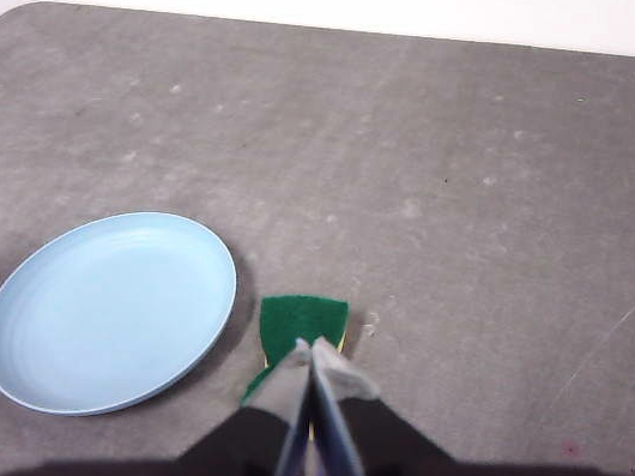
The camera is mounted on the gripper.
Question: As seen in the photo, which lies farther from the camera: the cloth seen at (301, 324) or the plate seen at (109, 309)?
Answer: the plate

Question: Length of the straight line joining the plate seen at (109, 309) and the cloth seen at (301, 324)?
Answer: 6.8in

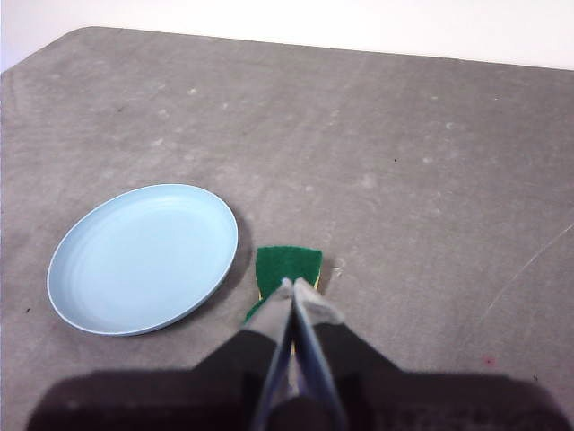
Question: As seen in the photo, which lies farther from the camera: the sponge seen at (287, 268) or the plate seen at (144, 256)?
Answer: the plate

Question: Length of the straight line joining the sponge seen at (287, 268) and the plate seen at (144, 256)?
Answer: 6.7in

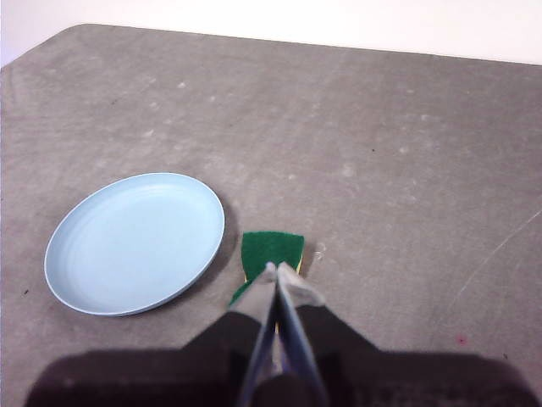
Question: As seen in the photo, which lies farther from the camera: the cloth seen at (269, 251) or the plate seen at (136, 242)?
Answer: the plate

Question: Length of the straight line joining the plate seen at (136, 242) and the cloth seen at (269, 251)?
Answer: 6.6in

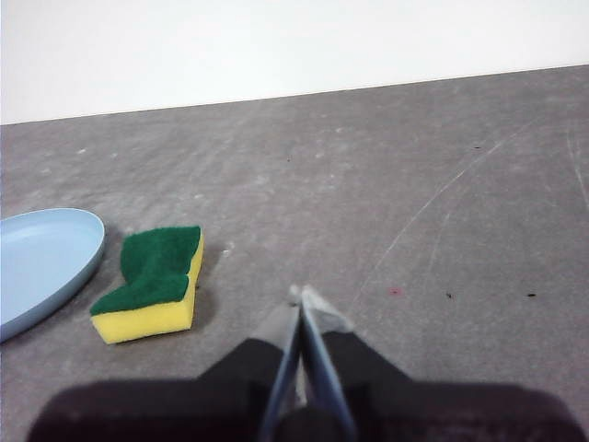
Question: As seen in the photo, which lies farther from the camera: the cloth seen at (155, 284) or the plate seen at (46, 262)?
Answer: the plate

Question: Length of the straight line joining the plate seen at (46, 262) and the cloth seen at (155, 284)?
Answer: 6.6in

